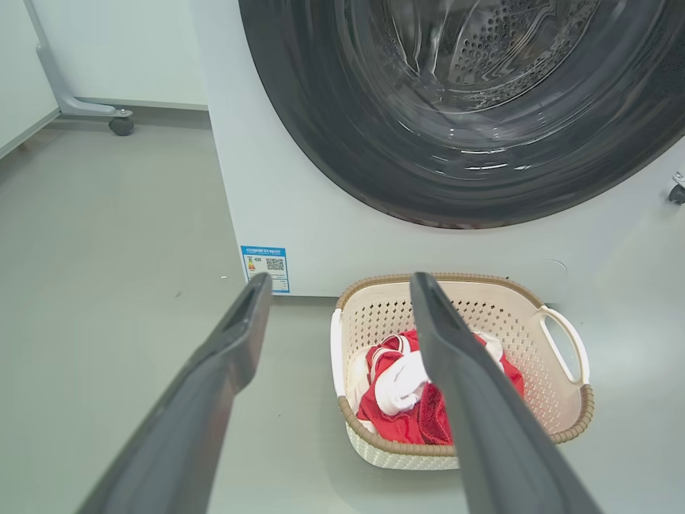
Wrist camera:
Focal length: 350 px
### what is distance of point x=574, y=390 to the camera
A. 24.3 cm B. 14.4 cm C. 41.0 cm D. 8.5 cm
C.

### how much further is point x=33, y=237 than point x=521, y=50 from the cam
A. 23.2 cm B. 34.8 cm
B.

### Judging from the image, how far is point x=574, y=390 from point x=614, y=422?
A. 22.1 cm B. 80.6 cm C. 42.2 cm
A.

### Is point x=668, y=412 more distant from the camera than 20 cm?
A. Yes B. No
A.

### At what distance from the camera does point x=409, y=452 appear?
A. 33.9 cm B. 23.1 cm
A.

